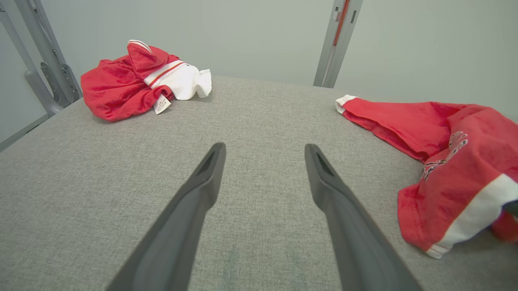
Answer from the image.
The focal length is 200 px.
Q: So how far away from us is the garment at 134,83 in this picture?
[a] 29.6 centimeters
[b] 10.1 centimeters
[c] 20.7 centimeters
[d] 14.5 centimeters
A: a
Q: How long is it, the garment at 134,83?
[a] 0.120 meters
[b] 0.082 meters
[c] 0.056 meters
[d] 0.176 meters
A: d
